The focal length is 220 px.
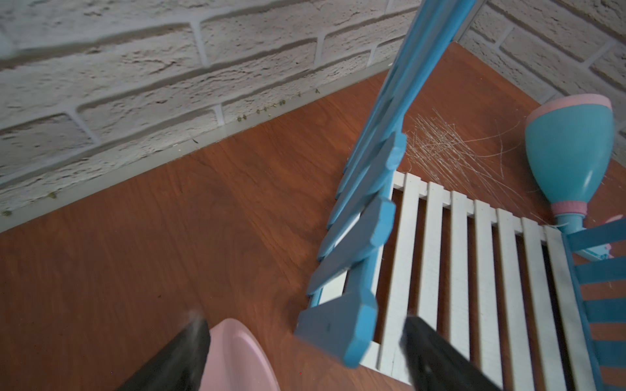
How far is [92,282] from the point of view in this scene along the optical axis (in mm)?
208

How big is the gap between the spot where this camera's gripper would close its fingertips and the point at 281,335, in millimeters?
131

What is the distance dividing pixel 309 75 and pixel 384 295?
0.323m

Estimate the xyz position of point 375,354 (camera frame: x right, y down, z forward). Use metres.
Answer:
(0.062, 0.132, 0.202)

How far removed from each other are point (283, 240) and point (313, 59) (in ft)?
0.873

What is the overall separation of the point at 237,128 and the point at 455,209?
316mm

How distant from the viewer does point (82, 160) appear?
244 mm

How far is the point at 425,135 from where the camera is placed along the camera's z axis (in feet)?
1.151

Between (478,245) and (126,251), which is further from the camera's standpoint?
(478,245)

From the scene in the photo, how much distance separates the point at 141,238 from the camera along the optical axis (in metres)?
0.231

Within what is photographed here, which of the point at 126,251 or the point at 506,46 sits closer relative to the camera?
the point at 126,251

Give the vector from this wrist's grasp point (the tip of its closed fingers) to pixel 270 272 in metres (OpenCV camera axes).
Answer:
(-0.040, 0.019, 0.135)

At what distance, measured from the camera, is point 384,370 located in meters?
0.196

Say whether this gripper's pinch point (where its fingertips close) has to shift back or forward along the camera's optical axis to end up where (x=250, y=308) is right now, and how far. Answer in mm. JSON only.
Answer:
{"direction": "forward", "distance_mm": 118}

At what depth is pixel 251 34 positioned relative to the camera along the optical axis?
258 millimetres

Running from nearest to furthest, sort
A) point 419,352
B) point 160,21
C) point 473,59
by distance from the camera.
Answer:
point 419,352 → point 160,21 → point 473,59

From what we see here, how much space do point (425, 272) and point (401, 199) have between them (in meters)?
0.091

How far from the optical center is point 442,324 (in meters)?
0.230

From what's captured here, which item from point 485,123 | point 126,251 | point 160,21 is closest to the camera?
point 160,21

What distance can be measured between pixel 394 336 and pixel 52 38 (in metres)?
0.370

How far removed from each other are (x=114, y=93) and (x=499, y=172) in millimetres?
500

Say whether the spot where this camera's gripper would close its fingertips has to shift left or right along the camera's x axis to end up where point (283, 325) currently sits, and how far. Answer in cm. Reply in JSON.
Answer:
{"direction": "left", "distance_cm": 2.3}

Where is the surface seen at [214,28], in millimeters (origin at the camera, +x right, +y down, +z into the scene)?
(-98, -171, 230)

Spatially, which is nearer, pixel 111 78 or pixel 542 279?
pixel 111 78

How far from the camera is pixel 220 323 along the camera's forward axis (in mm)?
192

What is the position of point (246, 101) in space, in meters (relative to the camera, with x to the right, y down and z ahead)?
(-0.091, -0.138, 0.322)

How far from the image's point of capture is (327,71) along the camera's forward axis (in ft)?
1.238
